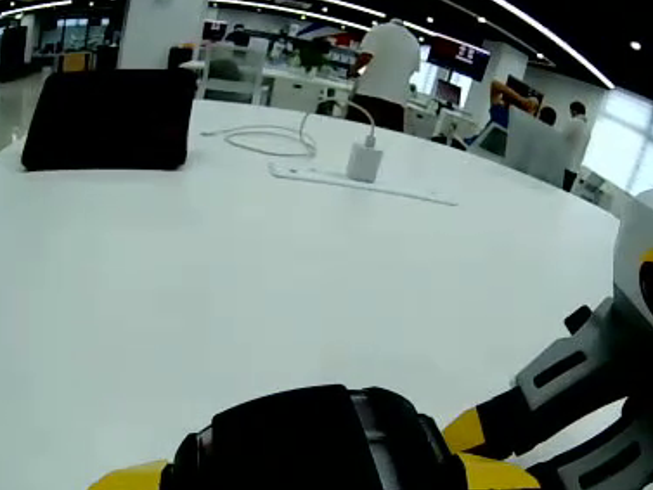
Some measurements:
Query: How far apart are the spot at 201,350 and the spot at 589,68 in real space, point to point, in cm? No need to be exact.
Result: Just about 623 cm.
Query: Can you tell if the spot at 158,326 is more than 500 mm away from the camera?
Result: No.
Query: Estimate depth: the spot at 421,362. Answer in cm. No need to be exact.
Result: 23 cm.
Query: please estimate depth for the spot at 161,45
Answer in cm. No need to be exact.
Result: 415 cm from the camera.
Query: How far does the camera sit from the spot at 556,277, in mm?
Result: 421 mm or so.
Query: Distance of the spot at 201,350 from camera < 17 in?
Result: Yes.
